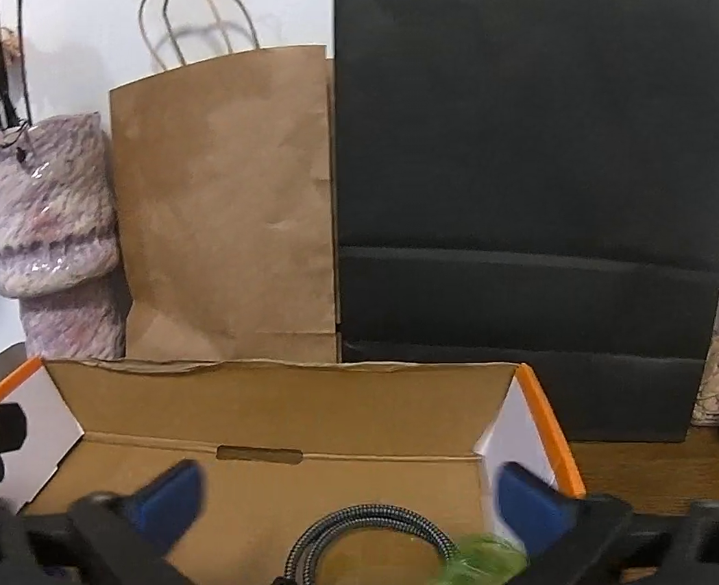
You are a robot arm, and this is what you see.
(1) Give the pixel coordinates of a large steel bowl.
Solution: Not in the image.
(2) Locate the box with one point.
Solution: (281, 376)
